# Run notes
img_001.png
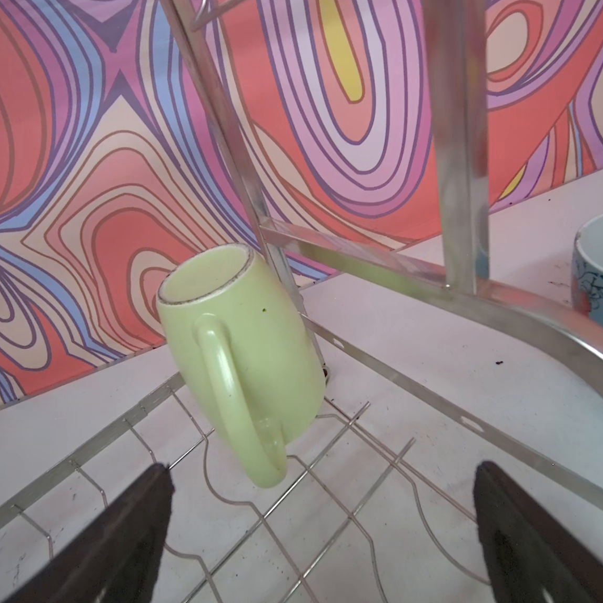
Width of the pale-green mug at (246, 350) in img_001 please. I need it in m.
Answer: ~0.071m
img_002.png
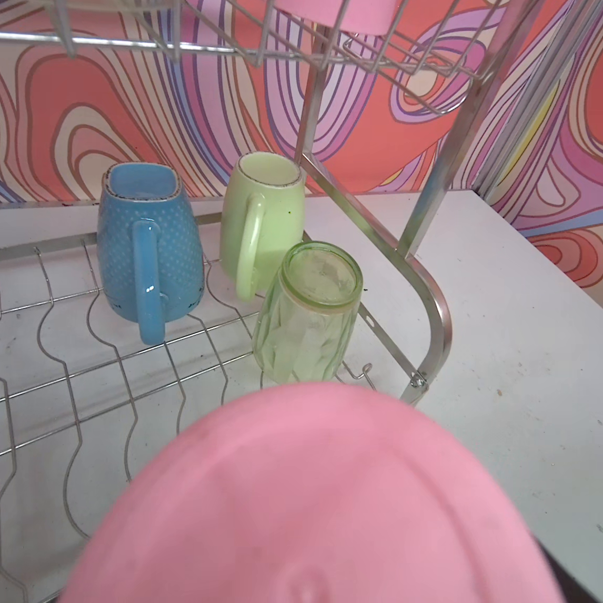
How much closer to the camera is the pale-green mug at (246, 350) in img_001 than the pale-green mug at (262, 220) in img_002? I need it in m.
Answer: 0.111m
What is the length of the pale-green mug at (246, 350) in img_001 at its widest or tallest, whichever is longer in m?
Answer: ~0.118m
